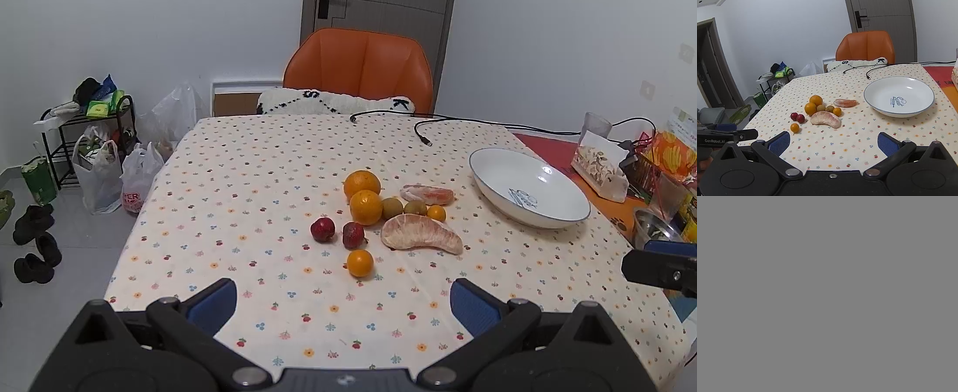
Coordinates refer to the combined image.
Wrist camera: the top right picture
[INFO] the large pomelo segment at (826, 119) - width: 0.037 meters
[INFO] estimated depth of the empty white bowl at (899, 96): 0.394 meters
